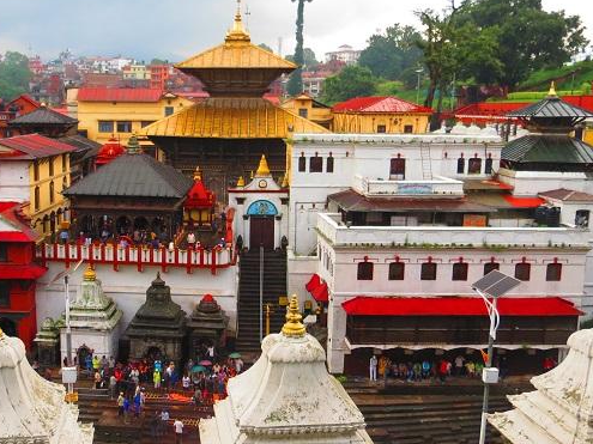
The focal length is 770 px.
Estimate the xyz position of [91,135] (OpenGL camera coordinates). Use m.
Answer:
(-16.85, 7.09, -62.95)

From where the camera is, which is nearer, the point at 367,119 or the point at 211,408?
the point at 211,408

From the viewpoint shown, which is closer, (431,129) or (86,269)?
(86,269)

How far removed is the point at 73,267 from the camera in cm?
2894

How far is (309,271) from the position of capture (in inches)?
1198

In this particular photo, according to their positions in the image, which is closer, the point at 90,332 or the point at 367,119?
the point at 90,332

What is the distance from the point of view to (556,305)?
26.4 m

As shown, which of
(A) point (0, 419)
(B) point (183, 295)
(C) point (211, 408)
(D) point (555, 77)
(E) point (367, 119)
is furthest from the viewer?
(D) point (555, 77)

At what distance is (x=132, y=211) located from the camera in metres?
30.2

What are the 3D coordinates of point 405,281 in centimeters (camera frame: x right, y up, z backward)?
(375, -206, -2660)

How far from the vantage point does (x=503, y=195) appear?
3181cm

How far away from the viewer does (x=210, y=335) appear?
27.3 meters

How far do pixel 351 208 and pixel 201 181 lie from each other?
10.5 m

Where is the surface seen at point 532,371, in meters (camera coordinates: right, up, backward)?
(8.27, -5.25, -27.21)

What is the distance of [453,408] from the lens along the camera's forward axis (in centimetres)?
2489

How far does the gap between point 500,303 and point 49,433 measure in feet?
63.1

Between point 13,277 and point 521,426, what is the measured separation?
20.3 metres

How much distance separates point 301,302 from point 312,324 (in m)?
1.66

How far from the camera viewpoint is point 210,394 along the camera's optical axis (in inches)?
974

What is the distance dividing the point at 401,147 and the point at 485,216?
16.2ft

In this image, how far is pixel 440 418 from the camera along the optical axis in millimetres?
24391

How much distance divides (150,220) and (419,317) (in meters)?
11.5

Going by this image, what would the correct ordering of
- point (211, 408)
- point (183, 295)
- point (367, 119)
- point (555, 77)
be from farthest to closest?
point (555, 77)
point (367, 119)
point (183, 295)
point (211, 408)
